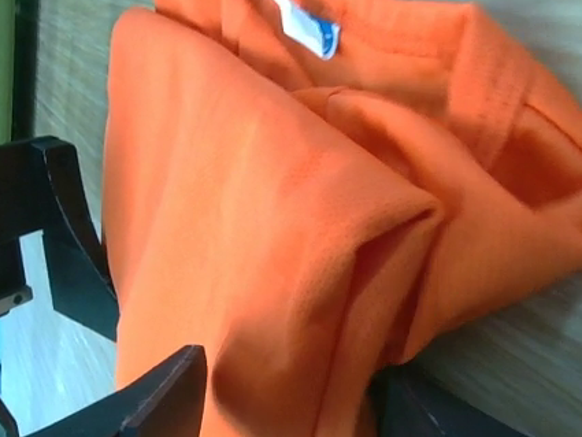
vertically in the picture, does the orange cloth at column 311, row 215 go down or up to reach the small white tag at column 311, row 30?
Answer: up
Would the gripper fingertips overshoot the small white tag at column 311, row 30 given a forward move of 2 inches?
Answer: no
